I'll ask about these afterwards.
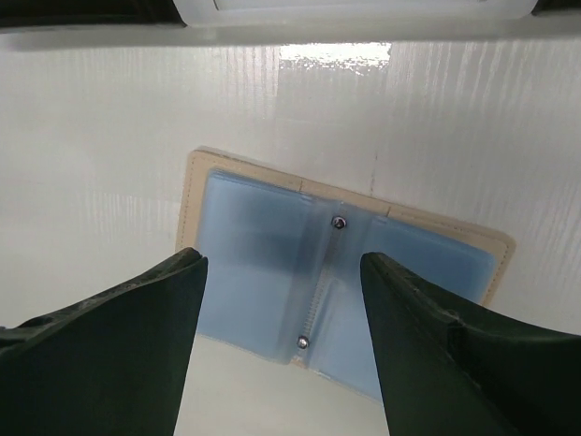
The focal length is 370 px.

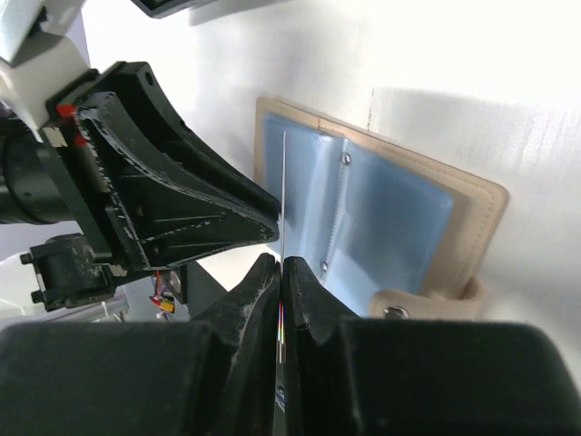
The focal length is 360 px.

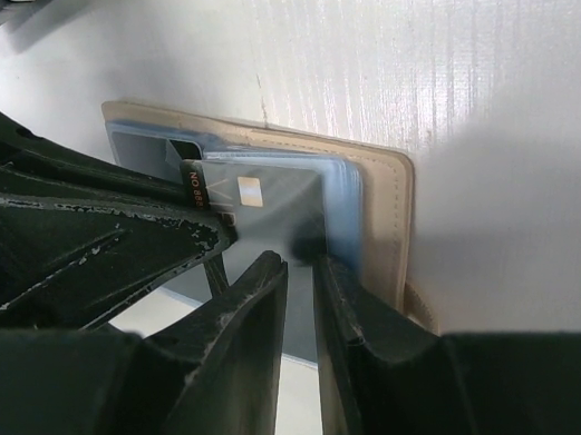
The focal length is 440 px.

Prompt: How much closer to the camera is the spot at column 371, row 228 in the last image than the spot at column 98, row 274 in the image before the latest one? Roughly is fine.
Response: 0.29 meters.

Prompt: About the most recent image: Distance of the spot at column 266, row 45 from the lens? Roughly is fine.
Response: ~0.13 meters.

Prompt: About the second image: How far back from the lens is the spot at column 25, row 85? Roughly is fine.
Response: ~0.15 meters.

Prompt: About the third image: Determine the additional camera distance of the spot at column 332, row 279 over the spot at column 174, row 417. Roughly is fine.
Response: ~0.07 meters.

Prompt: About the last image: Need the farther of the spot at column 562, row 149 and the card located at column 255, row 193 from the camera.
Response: The card located at column 255, row 193.

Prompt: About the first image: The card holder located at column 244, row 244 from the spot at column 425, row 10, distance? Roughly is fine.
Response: ~0.13 meters.

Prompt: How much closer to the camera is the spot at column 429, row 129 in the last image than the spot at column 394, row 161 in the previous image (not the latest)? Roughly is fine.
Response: 0.06 meters.

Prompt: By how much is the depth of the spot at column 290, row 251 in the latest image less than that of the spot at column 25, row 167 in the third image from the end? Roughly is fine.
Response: 0.05 meters.

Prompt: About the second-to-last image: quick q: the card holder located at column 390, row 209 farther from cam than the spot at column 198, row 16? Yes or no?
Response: No.

